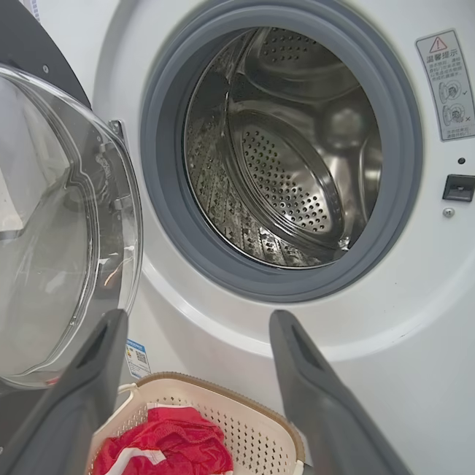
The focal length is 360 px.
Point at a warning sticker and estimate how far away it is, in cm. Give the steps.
Pixel: (438, 46)
Edges: (435, 35), (463, 138)
Size in the image = √((463 - 435)² + (138 - 35)²) = 107 px
Physical size ≈ 8.0 cm
Depth = focal length × physical size / size in the image = 360 × 8.0 / 107 = 26.9 cm
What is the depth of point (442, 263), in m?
0.320
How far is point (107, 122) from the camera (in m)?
0.473
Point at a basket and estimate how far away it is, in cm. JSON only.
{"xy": [263, 438], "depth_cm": 50.2}
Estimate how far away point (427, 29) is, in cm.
25.9
